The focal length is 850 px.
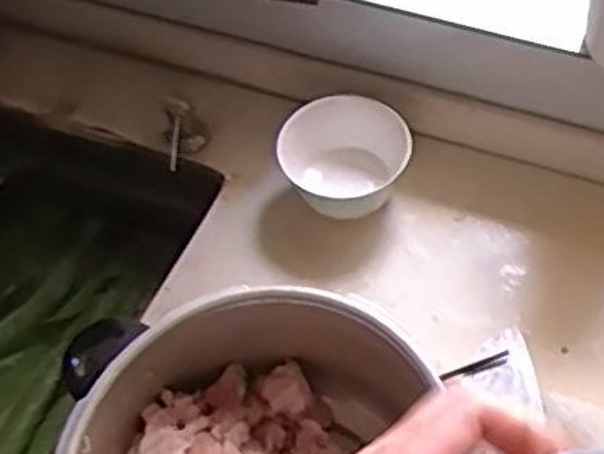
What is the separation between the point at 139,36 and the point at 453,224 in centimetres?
38.4

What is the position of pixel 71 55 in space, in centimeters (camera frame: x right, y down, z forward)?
(-24.3, -18.6, 95.3)

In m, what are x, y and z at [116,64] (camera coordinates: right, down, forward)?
(-0.198, -0.177, 0.957)

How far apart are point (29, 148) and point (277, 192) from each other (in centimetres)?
29.3

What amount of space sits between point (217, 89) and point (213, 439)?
1.507ft

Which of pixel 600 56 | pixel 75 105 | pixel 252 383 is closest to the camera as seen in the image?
pixel 252 383

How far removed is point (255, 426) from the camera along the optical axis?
63.6cm

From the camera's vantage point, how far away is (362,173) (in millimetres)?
867

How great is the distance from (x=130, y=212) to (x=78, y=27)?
0.668 ft

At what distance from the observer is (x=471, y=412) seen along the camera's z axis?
0.308 m

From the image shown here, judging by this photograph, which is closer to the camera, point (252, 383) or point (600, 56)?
point (252, 383)

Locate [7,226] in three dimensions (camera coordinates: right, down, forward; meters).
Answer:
(-0.313, -0.002, 0.978)

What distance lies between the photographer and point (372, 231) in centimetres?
83.9

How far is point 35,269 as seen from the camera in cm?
98.0

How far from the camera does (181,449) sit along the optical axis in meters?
0.591

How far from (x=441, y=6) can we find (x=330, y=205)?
1.005ft

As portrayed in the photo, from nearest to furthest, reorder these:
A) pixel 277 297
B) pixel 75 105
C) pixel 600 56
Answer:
pixel 277 297 → pixel 600 56 → pixel 75 105

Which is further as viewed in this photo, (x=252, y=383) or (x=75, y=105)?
(x=75, y=105)

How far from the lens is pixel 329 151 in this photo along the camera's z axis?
2.785 ft

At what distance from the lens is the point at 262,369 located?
2.190 ft

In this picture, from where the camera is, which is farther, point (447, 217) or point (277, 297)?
point (447, 217)

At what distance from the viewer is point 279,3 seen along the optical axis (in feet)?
2.724

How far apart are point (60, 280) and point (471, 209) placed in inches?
17.76
